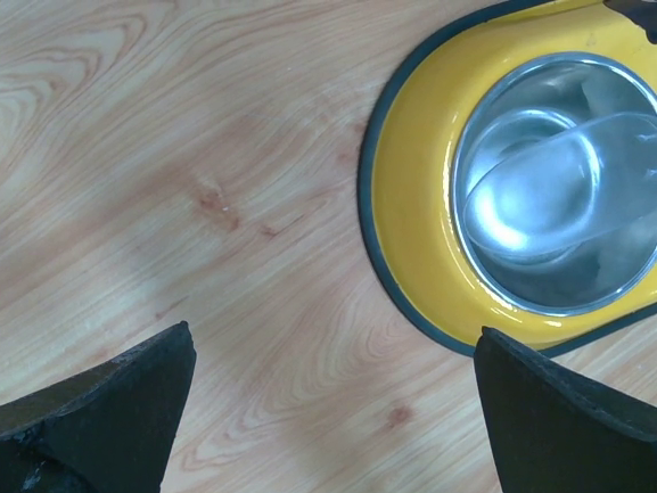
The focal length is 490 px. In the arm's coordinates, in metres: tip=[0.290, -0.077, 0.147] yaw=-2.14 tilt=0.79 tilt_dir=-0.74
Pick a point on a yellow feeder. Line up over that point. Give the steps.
Yellow feeder: at (539, 65)
Where the gripper would land: (292, 281)
Error right in the image: about 0.122 m
Error up in the image: about 0.115 m
Image right, in the arm's axes = (cos(yaw), sin(yaw)) = (cos(-2.14), sin(-2.14)) = (-0.539, -0.842)
Image up, in the arm's axes = (-sin(yaw), cos(yaw)) = (0.842, -0.539)
Move = error right * image right + error up * image up = 0.122 * (-0.539, -0.842) + 0.115 * (0.842, -0.539) = (0.031, -0.165) m
New position = tip + move = (0.290, -0.077) + (0.031, -0.165) = (0.321, -0.242) m
Distance to move = sqrt(0.031^2 + (-0.165)^2) = 0.168 m
Lined up before moving (within 0.02 m)? 0.168 >= 0.02, so no
